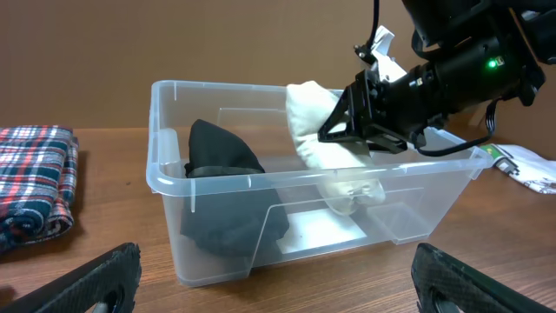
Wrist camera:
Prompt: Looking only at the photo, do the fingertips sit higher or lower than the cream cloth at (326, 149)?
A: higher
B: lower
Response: B: lower

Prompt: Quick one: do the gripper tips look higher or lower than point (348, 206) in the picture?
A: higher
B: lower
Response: B: lower

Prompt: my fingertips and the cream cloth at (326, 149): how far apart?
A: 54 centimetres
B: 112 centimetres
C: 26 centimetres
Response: C: 26 centimetres

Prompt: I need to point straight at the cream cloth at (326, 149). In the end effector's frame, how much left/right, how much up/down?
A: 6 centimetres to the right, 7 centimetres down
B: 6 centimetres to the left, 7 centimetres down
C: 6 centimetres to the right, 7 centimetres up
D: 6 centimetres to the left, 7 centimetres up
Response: A: 6 centimetres to the right, 7 centimetres down

